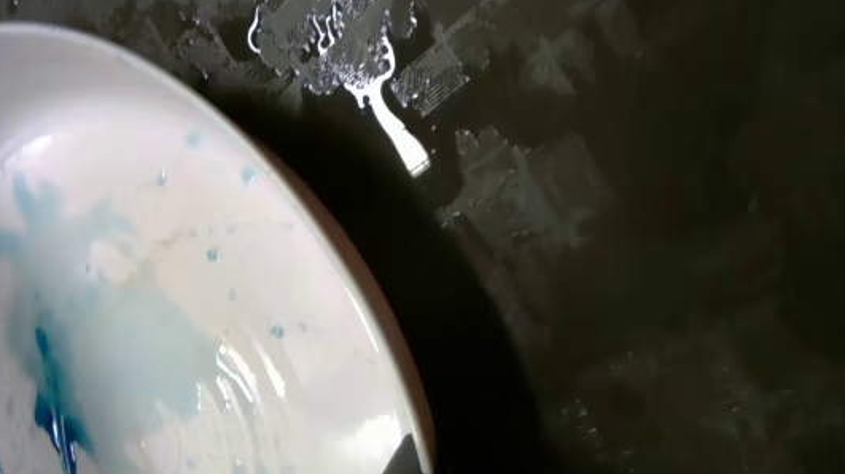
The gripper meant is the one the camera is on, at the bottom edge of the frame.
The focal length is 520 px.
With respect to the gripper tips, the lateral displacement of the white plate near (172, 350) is 6.2 centimeters to the left.
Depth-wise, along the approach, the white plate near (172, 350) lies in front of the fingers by 2.9 centimeters.
